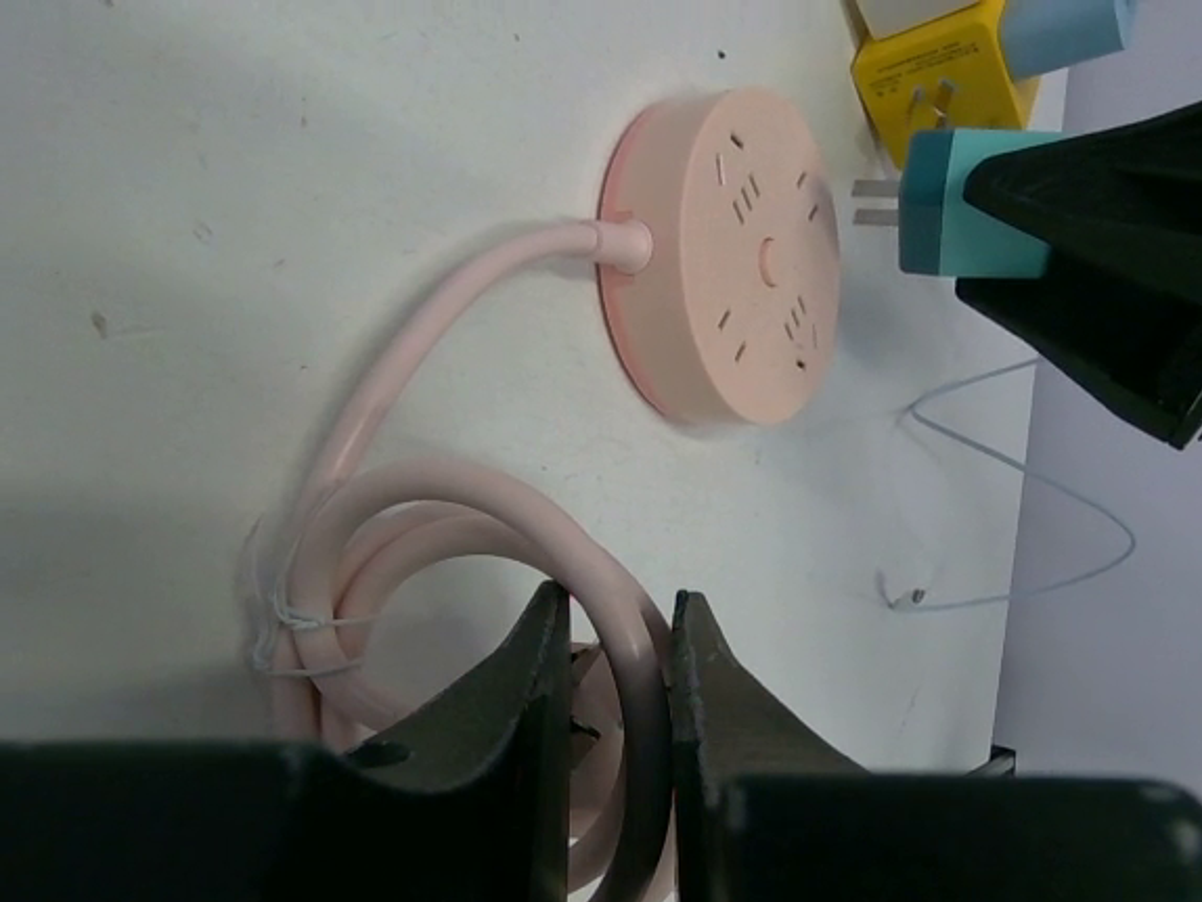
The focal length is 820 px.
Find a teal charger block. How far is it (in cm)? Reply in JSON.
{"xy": [947, 235], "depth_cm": 24.3}
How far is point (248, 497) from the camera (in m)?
0.15
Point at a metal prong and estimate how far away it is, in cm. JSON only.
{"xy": [867, 218], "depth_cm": 37.7}
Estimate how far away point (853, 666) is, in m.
0.41
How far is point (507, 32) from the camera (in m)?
0.20
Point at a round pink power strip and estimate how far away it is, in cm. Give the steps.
Location: (723, 329)
Edges: (720, 95), (720, 423)
Span in the image = 423 − 95 = 328 px
True span ≈ 9.2 cm
Distance from the camera = focal length × true span ÷ span in the image = 820 × 9.2 ÷ 328 = 23.0 cm
